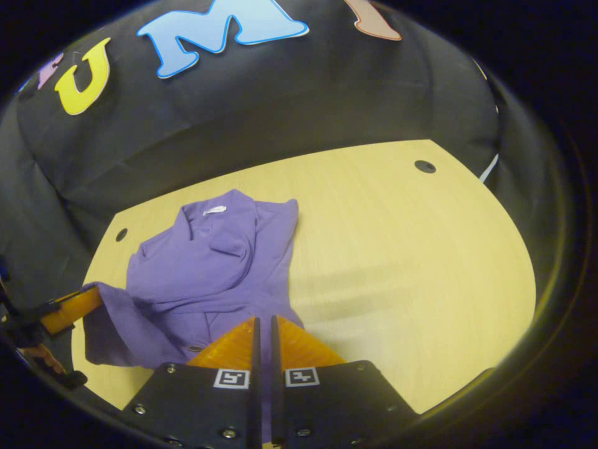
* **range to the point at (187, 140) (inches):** 16.2
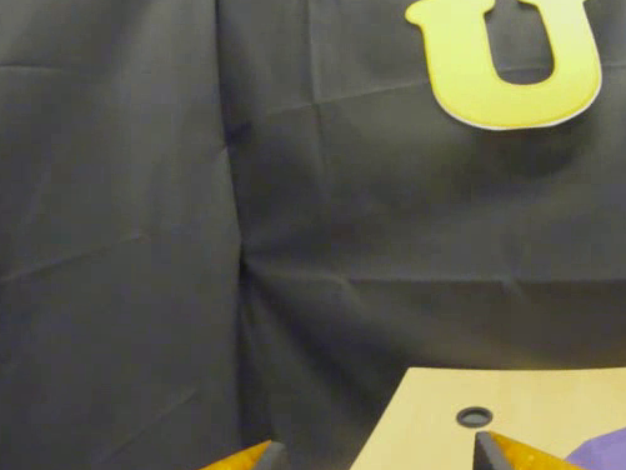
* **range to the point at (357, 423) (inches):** 34.8
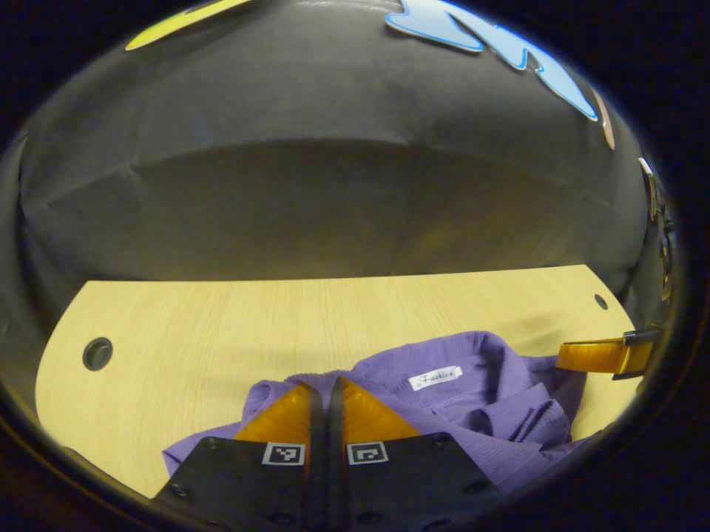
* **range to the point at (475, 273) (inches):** 13.3
